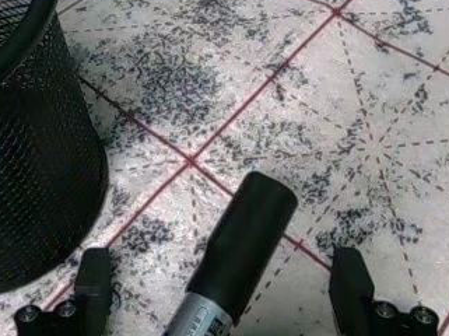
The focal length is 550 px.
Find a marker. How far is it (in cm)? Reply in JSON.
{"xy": [244, 241], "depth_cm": 17.3}
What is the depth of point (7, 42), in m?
0.119
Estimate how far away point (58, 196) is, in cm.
16.9
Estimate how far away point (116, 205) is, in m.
0.199
